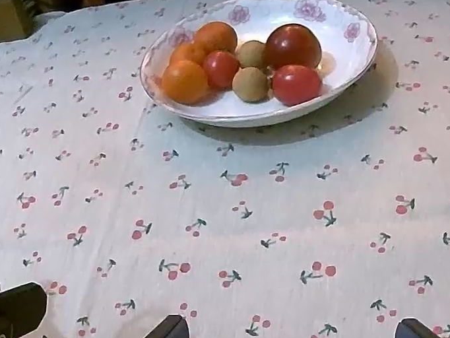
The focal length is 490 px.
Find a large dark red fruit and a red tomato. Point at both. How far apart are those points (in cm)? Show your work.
Large dark red fruit: pixel (289, 45), depth ≈ 34.0 cm
Red tomato: pixel (296, 84), depth ≈ 32.5 cm
Gap across the image ≈ 3.3 cm
Depth gap = 34.0 - 32.5 = 1.5 cm
Total distance = sqrt(gap across the image^2 + depth gap^2) = sqrt(3.3^2 + 1.5^2) = 3.6 cm
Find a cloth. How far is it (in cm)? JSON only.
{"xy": [292, 242], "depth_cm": 27.1}
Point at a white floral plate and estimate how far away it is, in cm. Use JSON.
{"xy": [348, 36], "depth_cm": 37.6}
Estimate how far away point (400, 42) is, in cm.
40.1
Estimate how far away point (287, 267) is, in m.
0.262
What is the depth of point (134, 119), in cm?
36.4
